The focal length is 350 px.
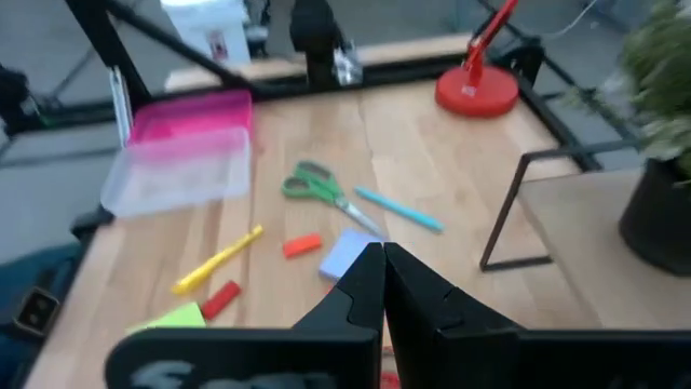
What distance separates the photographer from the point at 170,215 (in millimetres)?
518

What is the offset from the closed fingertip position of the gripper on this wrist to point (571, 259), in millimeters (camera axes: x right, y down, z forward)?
(156, 28, 147)

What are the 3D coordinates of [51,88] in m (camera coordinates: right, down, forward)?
(-2.108, -0.781, 2.471)

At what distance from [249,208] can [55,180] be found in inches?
75.50

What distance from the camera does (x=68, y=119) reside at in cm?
69.3

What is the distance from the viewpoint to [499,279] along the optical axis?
1.336 feet

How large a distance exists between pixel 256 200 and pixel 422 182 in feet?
0.821

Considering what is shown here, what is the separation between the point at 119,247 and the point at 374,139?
1.371ft

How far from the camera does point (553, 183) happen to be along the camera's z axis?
0.305m

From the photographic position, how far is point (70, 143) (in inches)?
80.80

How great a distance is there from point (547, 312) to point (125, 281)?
508 millimetres

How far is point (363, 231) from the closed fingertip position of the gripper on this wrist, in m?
0.362

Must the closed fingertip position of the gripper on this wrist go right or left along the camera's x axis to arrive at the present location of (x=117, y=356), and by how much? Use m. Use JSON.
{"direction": "left", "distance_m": 0.034}

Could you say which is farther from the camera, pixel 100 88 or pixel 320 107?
pixel 100 88

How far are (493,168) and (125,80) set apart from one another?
655mm

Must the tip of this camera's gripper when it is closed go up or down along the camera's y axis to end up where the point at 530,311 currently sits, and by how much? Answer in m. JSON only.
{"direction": "down", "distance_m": 0.106}

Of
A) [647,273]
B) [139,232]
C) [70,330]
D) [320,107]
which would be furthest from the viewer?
[320,107]

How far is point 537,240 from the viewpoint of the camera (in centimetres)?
43.9

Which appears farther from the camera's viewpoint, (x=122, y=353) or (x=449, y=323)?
(x=449, y=323)

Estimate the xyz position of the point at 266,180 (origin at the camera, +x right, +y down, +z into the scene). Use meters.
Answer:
(-0.126, -0.026, 0.552)

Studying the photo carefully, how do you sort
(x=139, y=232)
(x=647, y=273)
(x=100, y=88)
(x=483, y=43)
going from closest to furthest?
1. (x=647, y=273)
2. (x=139, y=232)
3. (x=483, y=43)
4. (x=100, y=88)

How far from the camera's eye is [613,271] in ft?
0.807

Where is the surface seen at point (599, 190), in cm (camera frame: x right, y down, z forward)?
(21.6, -0.6, 29.5)

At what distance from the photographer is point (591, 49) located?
237.9 cm

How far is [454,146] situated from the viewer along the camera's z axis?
569 mm

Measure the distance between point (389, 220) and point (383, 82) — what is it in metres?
0.344
